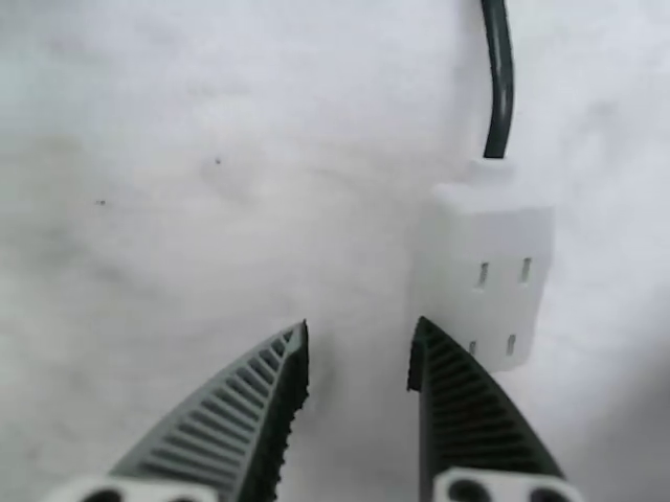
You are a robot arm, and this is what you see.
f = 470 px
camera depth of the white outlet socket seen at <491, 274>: 127 mm
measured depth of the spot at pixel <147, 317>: 145 mm
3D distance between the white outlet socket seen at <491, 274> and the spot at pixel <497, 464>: 58 mm
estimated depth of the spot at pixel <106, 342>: 149 mm
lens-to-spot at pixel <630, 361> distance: 146 mm
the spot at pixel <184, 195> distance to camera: 129 mm
